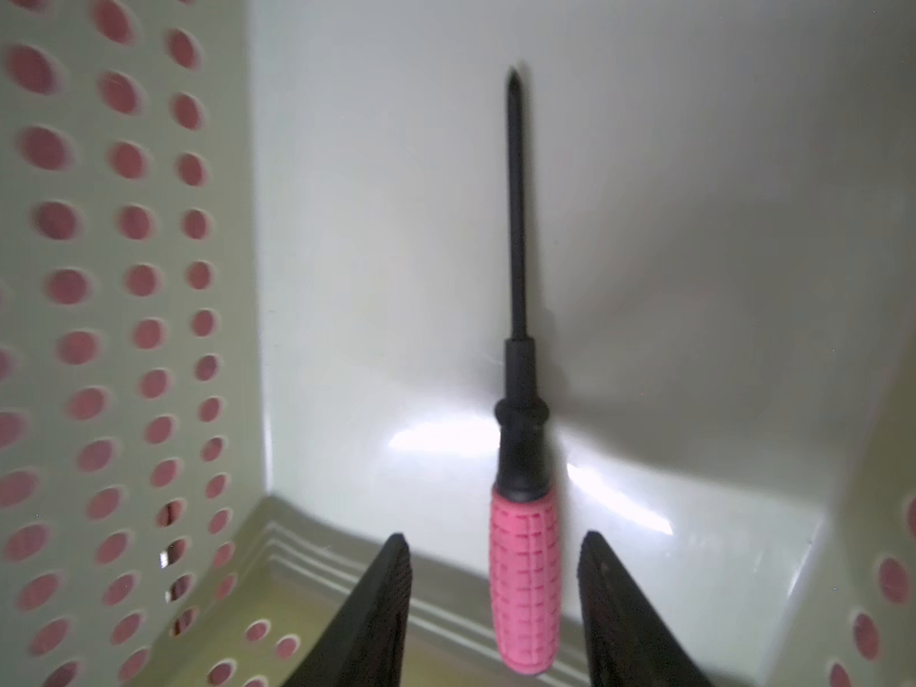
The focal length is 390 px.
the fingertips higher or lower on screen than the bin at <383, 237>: lower
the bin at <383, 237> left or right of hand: left
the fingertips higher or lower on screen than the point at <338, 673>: higher
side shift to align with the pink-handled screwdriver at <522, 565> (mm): 6 right
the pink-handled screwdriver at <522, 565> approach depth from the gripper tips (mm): 12
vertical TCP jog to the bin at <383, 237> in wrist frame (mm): 61 up
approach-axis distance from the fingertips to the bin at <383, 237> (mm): 57
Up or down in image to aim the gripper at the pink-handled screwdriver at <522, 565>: down
